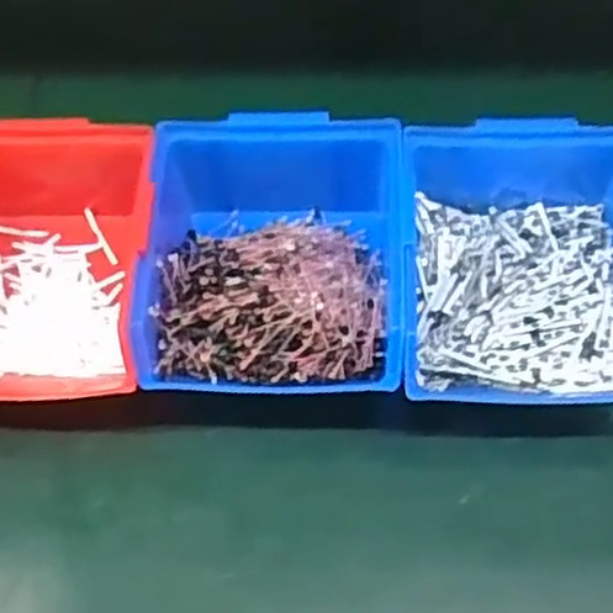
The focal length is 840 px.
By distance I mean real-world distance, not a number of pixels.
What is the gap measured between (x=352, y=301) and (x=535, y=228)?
106 mm

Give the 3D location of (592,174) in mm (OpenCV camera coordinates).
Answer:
(153, -68, 464)

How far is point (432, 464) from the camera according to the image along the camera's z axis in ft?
1.276

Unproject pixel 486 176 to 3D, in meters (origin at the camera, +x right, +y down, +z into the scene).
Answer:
(0.094, -0.066, 0.455)

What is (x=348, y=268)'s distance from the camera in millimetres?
438

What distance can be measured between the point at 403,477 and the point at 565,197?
191 mm

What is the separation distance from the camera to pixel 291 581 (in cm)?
37.2

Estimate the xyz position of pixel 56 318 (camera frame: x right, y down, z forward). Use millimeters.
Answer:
(-130, 8, 441)

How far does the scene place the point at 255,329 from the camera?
396 mm

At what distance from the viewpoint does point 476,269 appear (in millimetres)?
434

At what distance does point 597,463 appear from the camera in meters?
0.398

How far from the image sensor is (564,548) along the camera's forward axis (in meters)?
0.374

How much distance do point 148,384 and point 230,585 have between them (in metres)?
0.100

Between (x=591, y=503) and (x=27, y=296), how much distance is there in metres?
0.305

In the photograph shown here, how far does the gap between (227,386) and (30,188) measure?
168 millimetres

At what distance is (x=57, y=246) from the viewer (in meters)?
0.470

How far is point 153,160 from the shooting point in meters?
0.420
